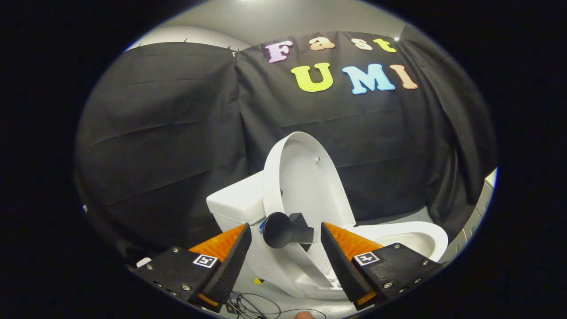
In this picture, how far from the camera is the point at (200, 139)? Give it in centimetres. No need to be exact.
78 centimetres
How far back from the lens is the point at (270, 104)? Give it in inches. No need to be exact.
40 inches
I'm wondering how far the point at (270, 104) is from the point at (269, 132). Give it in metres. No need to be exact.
0.25 metres
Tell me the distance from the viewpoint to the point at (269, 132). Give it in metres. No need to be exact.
1.05 metres
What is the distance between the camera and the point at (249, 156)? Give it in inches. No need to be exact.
42 inches
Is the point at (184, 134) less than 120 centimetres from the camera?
Yes
